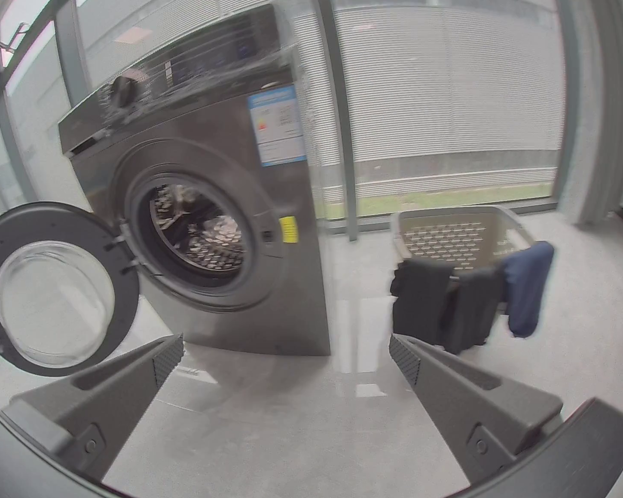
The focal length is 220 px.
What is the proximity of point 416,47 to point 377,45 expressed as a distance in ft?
0.617

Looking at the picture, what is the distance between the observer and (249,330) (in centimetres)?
61.4

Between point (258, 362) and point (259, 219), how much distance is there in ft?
1.715

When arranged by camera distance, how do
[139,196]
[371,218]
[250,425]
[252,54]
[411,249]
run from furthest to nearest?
1. [371,218]
2. [411,249]
3. [250,425]
4. [139,196]
5. [252,54]

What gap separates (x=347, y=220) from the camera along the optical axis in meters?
1.094

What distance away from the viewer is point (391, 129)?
96.8 centimetres

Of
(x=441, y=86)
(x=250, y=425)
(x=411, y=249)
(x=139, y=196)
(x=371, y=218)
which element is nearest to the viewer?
(x=139, y=196)

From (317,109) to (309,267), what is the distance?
77.5 cm

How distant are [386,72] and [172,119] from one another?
974 millimetres

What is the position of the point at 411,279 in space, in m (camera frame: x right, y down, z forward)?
(0.213, 0.066, 0.465)

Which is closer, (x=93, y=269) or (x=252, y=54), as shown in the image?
(x=252, y=54)

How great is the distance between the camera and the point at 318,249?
0.421 m

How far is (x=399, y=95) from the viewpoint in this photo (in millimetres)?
869

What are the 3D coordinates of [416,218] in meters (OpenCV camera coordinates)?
(0.321, -0.086, 0.650)

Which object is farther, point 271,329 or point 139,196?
point 271,329

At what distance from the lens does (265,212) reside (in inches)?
14.95

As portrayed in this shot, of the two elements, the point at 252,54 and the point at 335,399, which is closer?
the point at 252,54

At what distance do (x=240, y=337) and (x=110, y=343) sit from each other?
374mm

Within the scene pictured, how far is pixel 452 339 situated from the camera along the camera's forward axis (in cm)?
48.7

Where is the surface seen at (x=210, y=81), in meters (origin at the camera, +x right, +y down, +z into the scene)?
(-0.137, -0.236, 0.241)

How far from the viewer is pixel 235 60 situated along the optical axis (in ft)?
0.738

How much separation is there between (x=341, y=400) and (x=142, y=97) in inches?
32.18

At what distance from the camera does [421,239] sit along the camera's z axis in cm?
68.8
